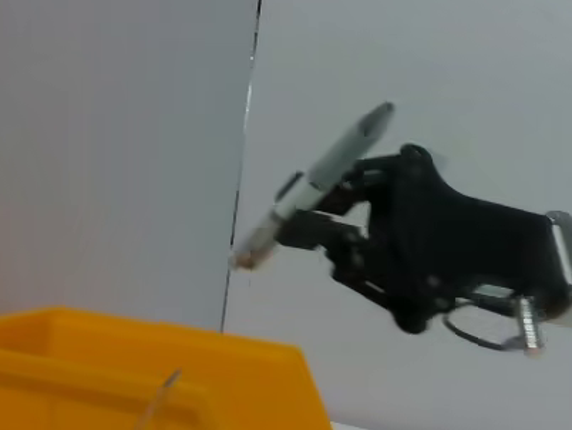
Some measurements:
1. Give me the direct distance from the bin @ (100, 389) to the point at (27, 87).
0.253 m
2. Distance from camera: which is greater, the point at (508, 420) or the point at (14, 285)?
The point at (508, 420)
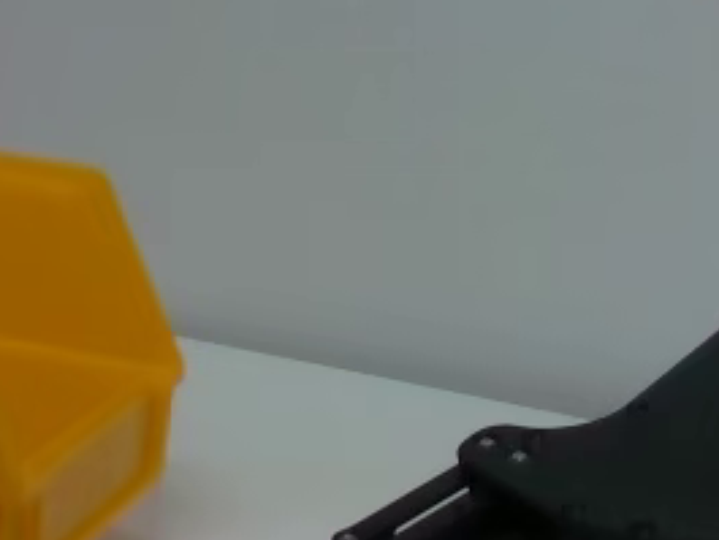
3. Give me the direct distance from the point at (535, 503) to the point at (367, 58).
0.493 m
4. Distance from camera: which is greater, the point at (210, 25) or the point at (69, 188)?
The point at (210, 25)
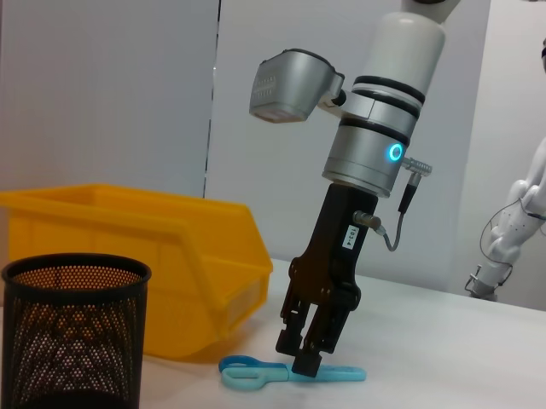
5. Give me the direct distance from the point at (386, 129) to the scissors @ (290, 371).
0.209 m
6. Distance from camera: which is greater, the point at (229, 337) or the scissors @ (290, 371)?
The point at (229, 337)
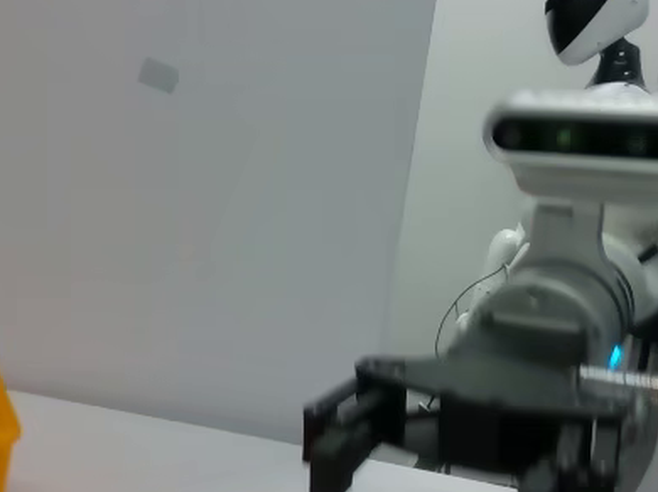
7. Give me the direct distance from the point at (380, 206) to the point at (220, 413).
0.210 m
8. Distance from camera: which is greater, the point at (220, 413) or the point at (424, 204)?
The point at (424, 204)
